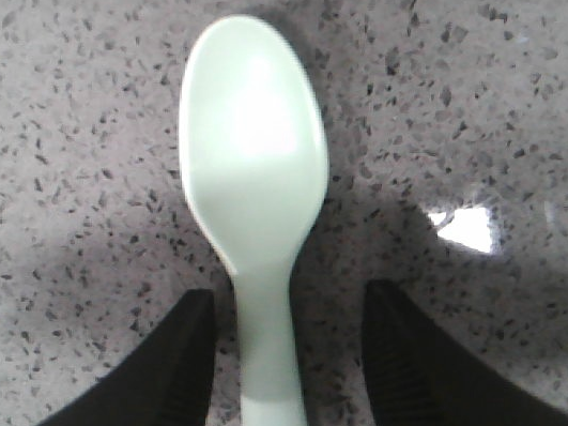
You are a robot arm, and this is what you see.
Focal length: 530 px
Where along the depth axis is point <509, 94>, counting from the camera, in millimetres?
It's 121 millimetres away.

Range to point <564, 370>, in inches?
5.2 inches from the camera.

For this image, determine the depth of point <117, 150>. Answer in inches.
About 5.1 inches.

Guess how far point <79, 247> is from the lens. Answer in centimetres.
That's 13.6 centimetres.

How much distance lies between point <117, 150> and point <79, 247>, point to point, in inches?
Just about 1.1 inches.

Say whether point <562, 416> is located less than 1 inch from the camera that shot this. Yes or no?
no

